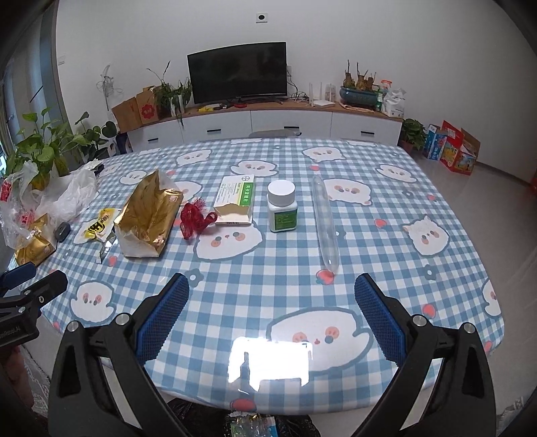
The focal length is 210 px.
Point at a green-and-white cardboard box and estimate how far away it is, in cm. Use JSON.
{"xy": [234, 204], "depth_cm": 32.3}
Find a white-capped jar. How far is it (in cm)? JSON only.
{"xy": [280, 198], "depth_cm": 26.8}
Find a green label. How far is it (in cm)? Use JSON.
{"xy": [284, 220], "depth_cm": 29.4}
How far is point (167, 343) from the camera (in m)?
0.19
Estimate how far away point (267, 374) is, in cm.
16.8
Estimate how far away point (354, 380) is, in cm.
15.5
